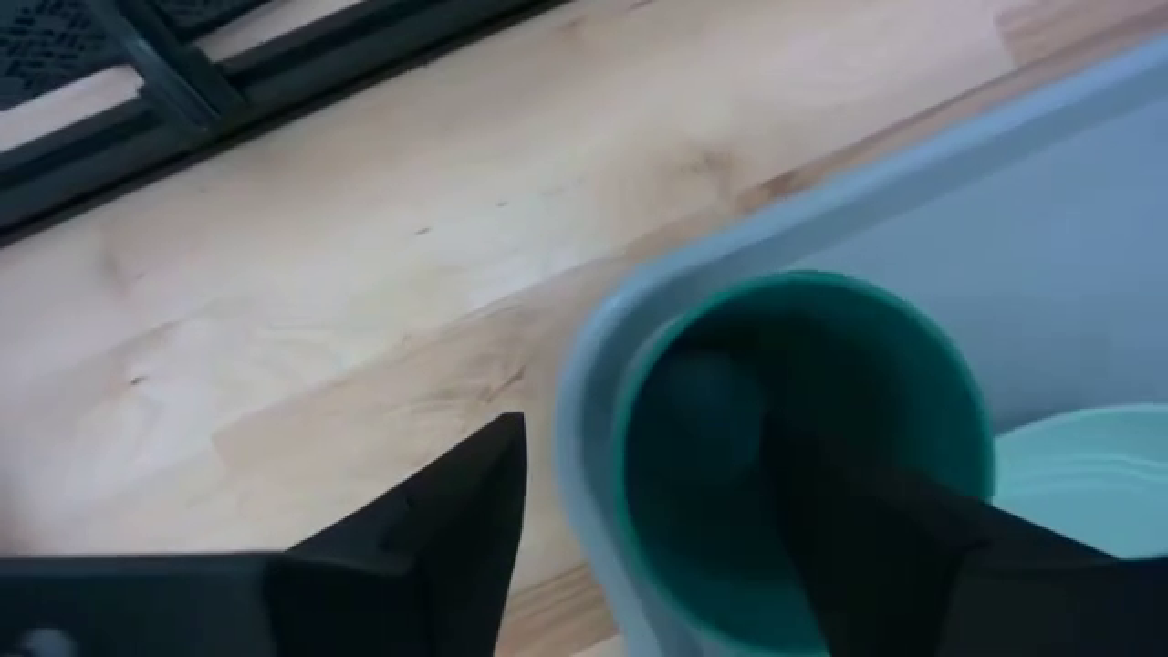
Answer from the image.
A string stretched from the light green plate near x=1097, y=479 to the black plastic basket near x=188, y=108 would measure 13.9in.
